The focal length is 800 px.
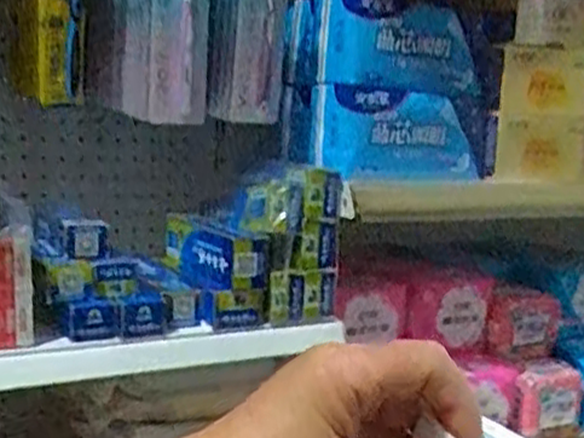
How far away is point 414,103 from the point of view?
899 mm

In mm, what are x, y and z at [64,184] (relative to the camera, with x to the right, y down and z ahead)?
(-310, -47, 1083)

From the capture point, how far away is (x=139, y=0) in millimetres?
806

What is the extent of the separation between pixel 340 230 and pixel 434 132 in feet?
0.559

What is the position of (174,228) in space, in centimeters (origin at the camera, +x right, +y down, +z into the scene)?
(-14.1, 1.1, 95.8)

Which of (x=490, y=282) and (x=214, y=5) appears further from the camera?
(x=490, y=282)

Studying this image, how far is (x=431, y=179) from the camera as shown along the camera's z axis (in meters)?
0.925

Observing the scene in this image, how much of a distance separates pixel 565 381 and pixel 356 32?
1.767 ft

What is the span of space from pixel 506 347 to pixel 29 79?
2.325ft

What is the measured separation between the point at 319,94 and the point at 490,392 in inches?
17.05

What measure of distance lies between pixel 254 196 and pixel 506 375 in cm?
42.3

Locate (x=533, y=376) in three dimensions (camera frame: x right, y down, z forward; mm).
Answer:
(315, 206, 1040)

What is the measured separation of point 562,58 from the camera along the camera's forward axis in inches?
37.92

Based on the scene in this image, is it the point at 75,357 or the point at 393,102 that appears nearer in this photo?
the point at 75,357

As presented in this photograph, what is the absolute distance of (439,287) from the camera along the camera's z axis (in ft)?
3.341

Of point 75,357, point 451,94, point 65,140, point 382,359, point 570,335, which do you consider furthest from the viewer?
point 570,335

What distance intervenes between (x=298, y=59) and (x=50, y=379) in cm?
46.0

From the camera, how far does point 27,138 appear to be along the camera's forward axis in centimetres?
96.4

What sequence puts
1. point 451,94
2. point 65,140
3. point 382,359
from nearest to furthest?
point 382,359, point 451,94, point 65,140

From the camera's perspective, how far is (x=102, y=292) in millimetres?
769

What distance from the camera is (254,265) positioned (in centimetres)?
80.4

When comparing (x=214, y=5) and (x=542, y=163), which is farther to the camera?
(x=542, y=163)

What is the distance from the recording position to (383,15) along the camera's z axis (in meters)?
0.866
